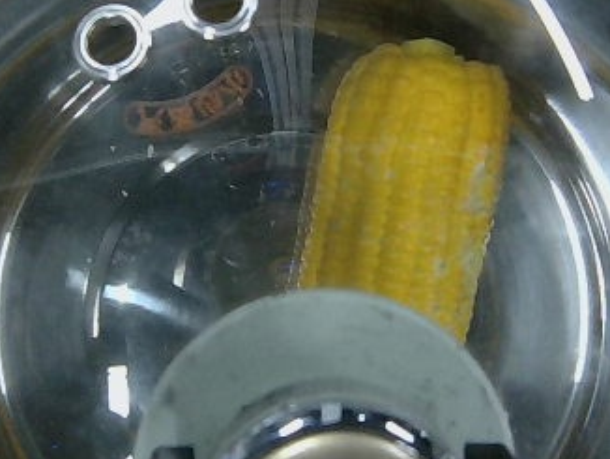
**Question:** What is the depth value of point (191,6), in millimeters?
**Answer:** Approximately 206 mm.

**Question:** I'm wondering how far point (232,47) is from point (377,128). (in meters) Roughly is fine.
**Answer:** Approximately 0.05 m.

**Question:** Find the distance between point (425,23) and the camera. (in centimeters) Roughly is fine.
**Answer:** Approximately 22 cm.

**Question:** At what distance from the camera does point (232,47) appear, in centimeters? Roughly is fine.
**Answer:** Approximately 23 cm.

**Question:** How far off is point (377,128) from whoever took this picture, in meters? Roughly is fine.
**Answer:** Approximately 0.23 m.

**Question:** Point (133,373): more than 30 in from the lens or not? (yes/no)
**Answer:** No.

